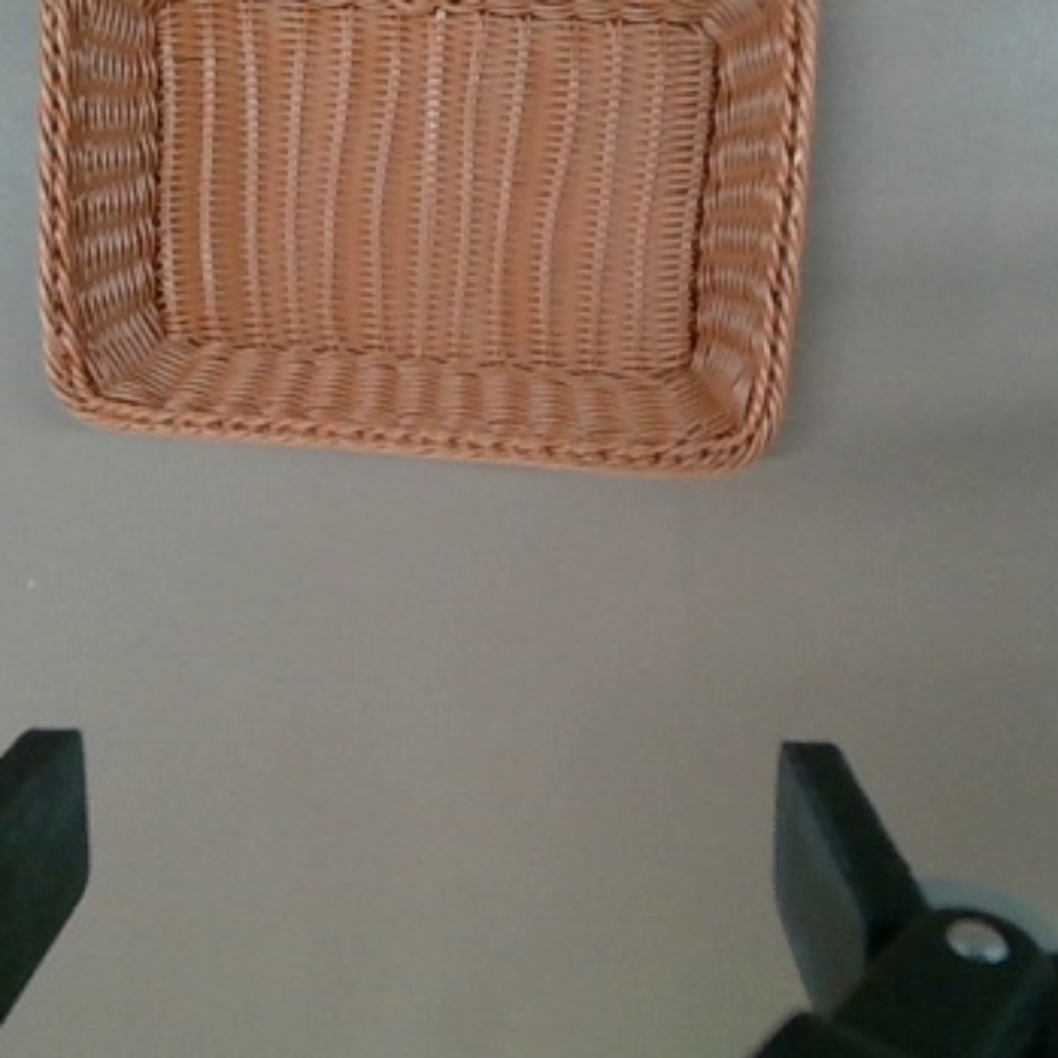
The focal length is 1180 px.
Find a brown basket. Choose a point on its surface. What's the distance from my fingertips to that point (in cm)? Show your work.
Where the fingertips would meet: pixel (432, 805), depth ≈ 16.4 cm
Brown basket: pixel (419, 180), depth ≈ 58.5 cm
Ahead = object depth - fingertip depth = 58.5 - 16.4 = 42.1 cm
Right of the fingertips ≈ -3.3 cm
Down from the fingertips ≈ -15.2 cm
Distance = √(ahead² + right² + down²) = √(42.1² + (-3.3)² + (-15.2)²) = 44.9 cm
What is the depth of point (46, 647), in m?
0.634
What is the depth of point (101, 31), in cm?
54.8
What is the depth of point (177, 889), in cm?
65.3
